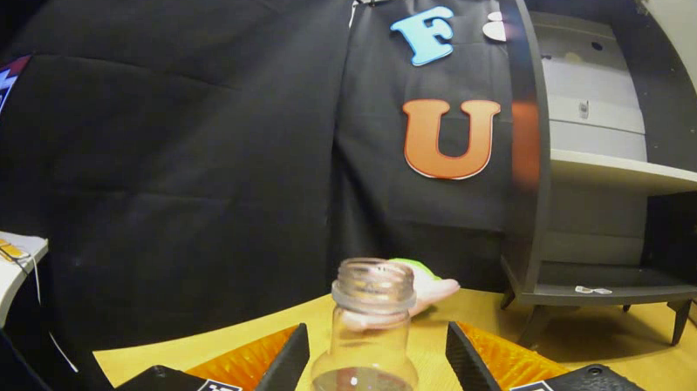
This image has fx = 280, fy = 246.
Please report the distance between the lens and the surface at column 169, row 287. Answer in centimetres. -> 58.1 cm
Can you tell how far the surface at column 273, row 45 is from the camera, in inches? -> 29.1 in
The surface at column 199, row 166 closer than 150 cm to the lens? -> yes
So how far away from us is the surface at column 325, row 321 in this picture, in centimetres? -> 42.5 cm
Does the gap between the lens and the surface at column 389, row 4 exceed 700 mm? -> yes
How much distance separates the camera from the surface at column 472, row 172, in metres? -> 0.733 m
